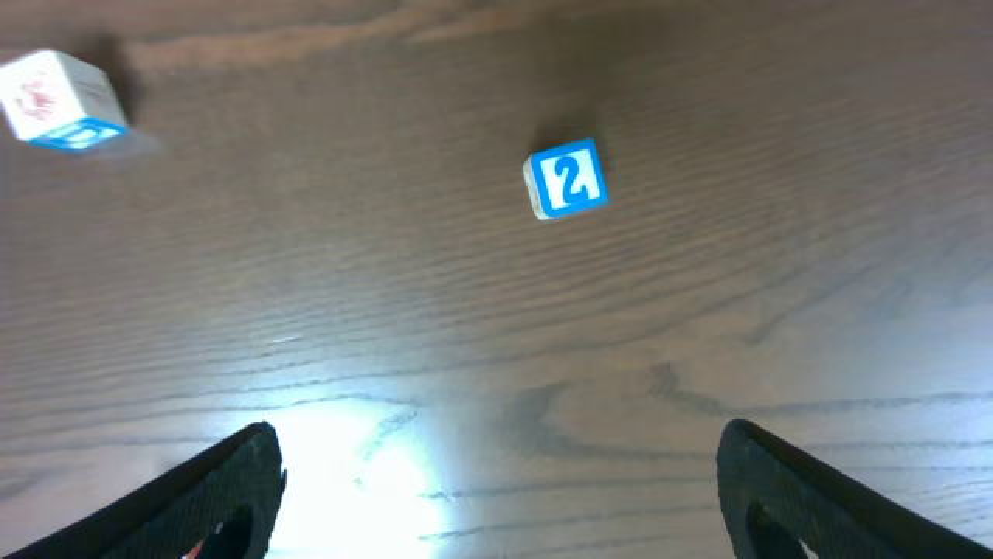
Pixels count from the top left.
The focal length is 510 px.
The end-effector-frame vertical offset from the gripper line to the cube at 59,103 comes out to 5.1 cm up.
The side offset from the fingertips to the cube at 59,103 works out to 18.3 cm to the left.
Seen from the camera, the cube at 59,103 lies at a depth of 21.0 cm.
